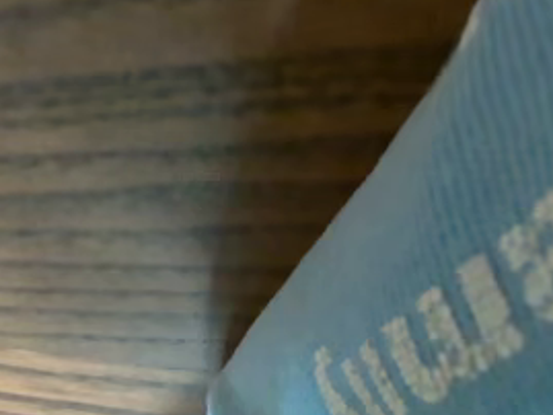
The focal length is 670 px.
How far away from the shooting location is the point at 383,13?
0.219 ft

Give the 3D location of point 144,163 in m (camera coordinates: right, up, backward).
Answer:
(-0.016, 0.005, -0.083)

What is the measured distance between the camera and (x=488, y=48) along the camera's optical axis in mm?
67

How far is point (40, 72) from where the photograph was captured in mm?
77

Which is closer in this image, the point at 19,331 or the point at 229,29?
the point at 229,29

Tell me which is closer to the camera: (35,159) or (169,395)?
(35,159)

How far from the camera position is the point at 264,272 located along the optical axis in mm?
92

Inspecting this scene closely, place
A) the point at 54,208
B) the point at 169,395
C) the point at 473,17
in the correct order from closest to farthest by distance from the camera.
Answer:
the point at 473,17, the point at 54,208, the point at 169,395

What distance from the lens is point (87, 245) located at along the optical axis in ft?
0.306

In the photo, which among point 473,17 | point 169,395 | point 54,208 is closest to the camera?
point 473,17

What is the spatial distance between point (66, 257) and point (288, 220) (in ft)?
0.110

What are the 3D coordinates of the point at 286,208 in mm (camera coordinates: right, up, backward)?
(1, 0, -84)

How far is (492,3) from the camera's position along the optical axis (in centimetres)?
6.5

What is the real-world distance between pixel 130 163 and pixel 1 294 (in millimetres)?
36

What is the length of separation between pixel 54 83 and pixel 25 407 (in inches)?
2.84

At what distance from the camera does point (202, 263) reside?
0.092m

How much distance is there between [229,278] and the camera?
0.307ft

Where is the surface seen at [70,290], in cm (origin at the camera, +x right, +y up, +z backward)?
(-3.0, -1.3, -10.0)

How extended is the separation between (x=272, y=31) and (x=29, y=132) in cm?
3.3

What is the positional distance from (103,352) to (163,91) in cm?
5.1

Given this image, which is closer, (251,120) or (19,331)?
(251,120)

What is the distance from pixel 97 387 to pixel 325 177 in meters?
0.062

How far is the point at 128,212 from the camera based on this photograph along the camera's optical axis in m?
0.089
